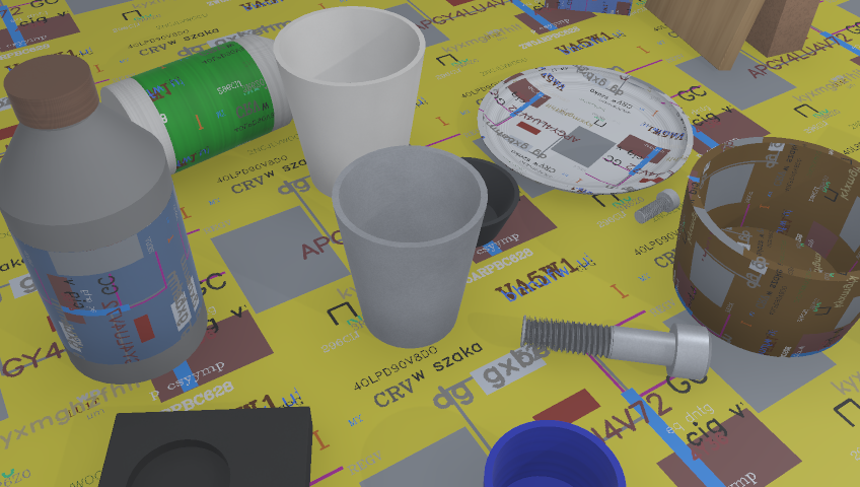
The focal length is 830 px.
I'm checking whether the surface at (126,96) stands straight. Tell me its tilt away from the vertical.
approximately 78 degrees
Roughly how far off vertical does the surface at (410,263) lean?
approximately 7 degrees
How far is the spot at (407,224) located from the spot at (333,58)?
approximately 124 millimetres
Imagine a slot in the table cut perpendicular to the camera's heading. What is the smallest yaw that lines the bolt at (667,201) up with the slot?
approximately 38 degrees
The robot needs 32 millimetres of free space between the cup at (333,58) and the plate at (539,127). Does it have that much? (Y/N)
Y
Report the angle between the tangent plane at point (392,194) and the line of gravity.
approximately 8 degrees
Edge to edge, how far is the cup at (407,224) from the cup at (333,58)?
approximately 42 millimetres
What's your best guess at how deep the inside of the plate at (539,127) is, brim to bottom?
approximately 8 millimetres
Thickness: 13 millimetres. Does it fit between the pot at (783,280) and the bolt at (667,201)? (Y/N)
Y
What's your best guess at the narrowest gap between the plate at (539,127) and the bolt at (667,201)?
approximately 6 millimetres
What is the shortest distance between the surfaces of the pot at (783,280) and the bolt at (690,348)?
approximately 13 millimetres
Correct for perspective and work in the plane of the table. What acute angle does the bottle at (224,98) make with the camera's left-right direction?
approximately 39 degrees
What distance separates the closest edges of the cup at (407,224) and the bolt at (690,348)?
approximately 30 millimetres
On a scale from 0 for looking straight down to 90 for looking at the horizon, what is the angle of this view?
approximately 46 degrees
